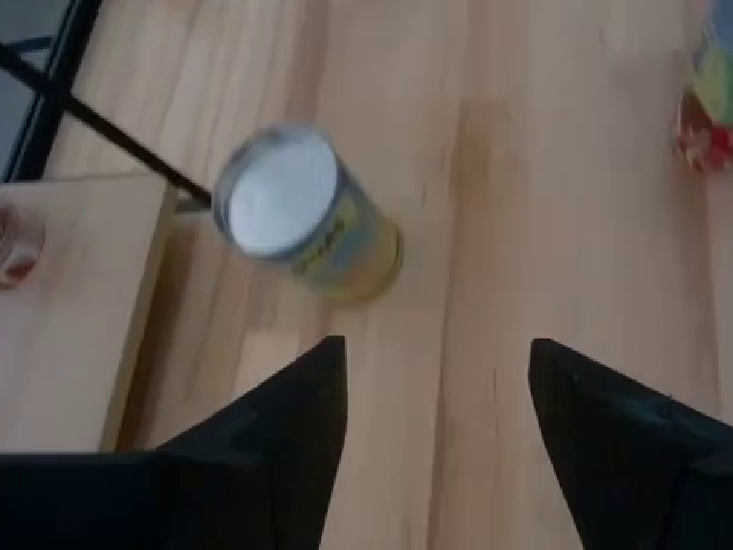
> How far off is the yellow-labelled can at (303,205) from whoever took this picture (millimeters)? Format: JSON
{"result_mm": 233}
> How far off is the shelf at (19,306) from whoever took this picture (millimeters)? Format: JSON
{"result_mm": 354}
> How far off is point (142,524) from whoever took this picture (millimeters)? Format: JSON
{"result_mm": 37}
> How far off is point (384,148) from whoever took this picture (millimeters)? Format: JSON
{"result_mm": 344}
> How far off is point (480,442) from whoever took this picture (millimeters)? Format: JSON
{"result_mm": 264}
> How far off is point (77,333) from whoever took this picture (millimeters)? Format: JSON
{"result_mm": 327}
